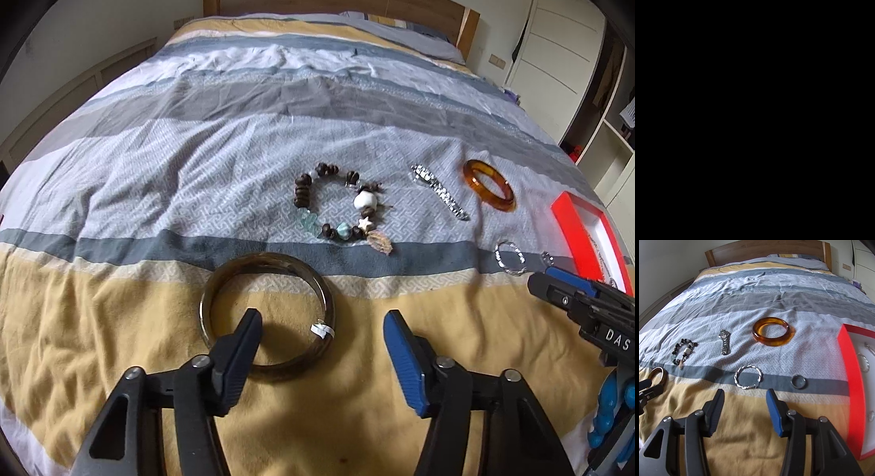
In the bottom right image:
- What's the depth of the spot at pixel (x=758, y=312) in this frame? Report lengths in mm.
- The depth is 256 mm.
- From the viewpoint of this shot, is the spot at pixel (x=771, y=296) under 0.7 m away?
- yes
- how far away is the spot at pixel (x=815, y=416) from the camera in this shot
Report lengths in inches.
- I'd say 4.4 in.
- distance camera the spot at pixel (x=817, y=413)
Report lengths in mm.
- Looks like 113 mm.
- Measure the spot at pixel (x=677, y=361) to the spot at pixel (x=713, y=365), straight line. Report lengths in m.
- About 0.102 m apart.
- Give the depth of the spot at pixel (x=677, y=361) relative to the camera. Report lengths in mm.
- The depth is 195 mm.
